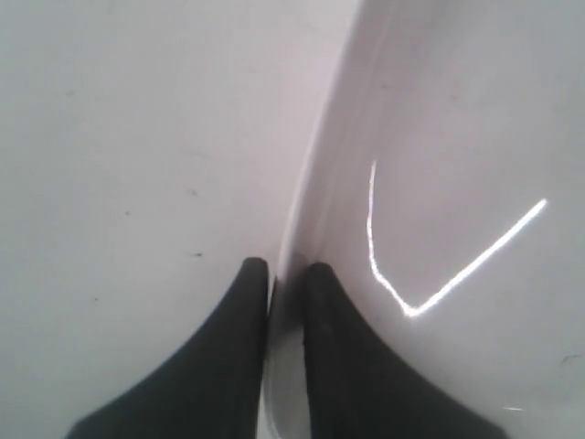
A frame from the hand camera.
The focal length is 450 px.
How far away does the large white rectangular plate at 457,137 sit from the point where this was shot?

about 5.1 inches

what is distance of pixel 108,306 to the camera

about 5.7 inches

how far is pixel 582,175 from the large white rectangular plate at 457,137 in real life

about 1.6 inches

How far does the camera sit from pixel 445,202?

about 5.3 inches

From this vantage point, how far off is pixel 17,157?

about 5.0 inches

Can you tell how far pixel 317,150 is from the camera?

about 5.4 inches

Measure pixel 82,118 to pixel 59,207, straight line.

about 1.1 inches

